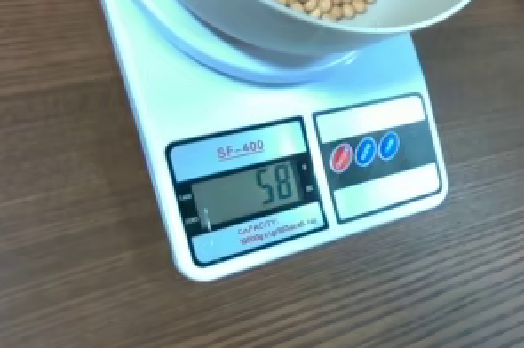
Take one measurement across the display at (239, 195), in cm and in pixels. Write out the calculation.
Real span ≈ 4.9 cm
Endpoints: (198, 207), (297, 180)
Span in pixels = √((297 − 198)² + (207 − 180)²) = 103 px
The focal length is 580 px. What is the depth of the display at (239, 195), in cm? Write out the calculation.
Depth = focal length × real span / span in pixels = 580 × 4.9 / 103 = 27.6 cm
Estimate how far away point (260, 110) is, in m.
0.27
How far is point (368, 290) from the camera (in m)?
0.30
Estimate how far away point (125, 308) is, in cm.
24.8
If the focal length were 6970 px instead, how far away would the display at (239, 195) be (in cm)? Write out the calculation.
Depth = focal length × real span / span in pixels = 6970 × 4.9 / 103 = 331.6 cm
